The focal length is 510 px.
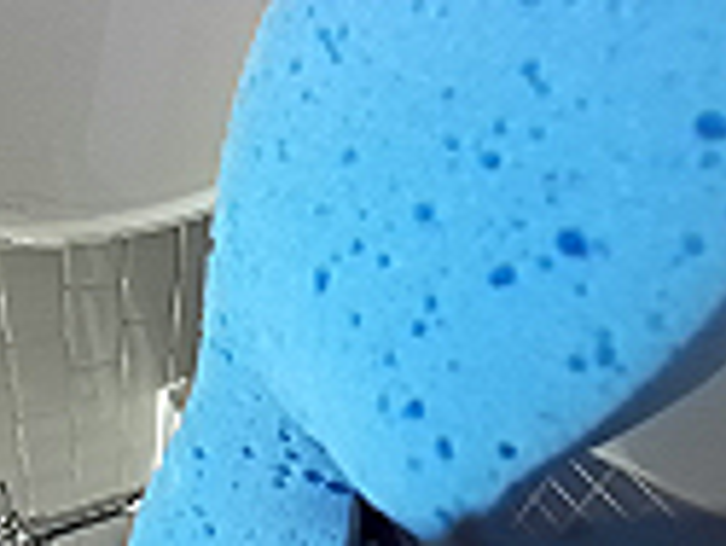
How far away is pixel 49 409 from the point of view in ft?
2.487

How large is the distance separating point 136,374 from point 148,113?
619 millimetres

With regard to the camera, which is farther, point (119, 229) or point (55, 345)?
point (55, 345)

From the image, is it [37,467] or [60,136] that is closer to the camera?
[60,136]

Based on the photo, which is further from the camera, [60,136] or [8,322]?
[8,322]

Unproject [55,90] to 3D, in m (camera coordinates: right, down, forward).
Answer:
(-0.197, -0.118, 0.307)

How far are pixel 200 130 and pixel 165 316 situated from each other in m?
0.518

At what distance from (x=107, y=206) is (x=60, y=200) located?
0.098 ft

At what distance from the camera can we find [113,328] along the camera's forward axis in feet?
2.453

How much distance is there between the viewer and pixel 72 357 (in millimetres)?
731

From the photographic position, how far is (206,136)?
1.161ft

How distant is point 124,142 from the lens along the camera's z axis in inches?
13.15

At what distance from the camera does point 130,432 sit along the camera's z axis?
898 millimetres

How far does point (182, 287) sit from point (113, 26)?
526 millimetres

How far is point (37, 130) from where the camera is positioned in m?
0.310

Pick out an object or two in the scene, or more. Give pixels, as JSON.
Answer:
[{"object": "sponge", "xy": [490, 246]}]

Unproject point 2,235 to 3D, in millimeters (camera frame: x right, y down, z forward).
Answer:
(-233, -25, 305)

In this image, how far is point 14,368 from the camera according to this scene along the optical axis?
2.242 feet
